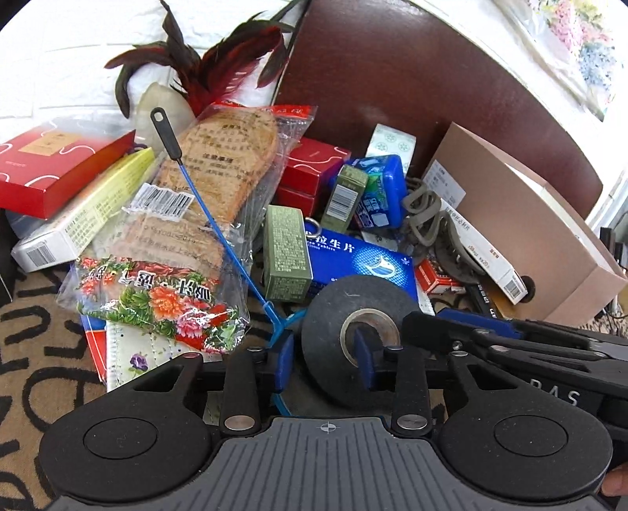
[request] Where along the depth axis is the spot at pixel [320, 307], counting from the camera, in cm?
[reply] 15.3
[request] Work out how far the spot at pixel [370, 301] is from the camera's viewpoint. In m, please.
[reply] 0.161
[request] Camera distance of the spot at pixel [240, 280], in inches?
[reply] 5.7
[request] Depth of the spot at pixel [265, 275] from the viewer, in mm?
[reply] 156
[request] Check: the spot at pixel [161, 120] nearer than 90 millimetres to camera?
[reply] no
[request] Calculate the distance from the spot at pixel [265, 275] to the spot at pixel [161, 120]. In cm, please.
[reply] 11.2
